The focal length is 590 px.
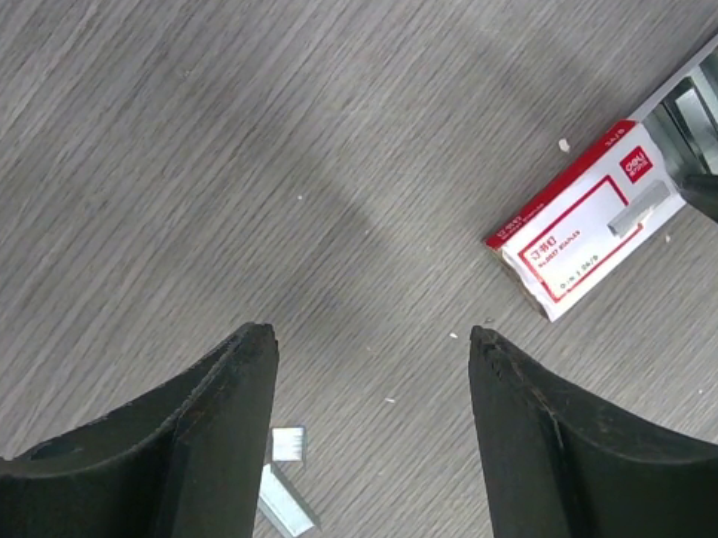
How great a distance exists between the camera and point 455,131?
197 mm

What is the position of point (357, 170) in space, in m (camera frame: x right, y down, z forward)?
(0.000, -0.033, 0.195)

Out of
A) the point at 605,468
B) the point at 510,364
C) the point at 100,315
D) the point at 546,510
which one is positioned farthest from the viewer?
the point at 100,315

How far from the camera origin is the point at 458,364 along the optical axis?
22.4 centimetres

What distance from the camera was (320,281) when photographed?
0.20 m

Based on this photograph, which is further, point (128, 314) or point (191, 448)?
point (128, 314)

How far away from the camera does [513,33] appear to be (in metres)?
0.19

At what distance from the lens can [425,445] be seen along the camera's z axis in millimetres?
232

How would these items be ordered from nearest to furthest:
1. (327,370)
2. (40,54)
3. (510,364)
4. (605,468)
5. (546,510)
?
(605,468), (546,510), (510,364), (40,54), (327,370)

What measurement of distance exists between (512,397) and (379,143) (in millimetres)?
114

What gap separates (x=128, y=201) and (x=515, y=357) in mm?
130

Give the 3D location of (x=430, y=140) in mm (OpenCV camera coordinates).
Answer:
(24, -43, 197)

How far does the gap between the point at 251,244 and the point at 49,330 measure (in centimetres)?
7.0

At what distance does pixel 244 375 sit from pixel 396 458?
0.434 ft

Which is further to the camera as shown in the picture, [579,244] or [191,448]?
[579,244]

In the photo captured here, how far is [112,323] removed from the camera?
195 mm

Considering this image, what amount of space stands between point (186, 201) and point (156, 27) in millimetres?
52

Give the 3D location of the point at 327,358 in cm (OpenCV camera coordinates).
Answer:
(-1.1, 3.3, 21.3)

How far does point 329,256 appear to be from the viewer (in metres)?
0.20

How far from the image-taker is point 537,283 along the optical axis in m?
0.20

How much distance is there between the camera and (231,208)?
0.19 metres

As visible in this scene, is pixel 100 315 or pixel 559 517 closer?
pixel 559 517

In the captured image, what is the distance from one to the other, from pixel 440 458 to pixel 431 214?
10.1 centimetres
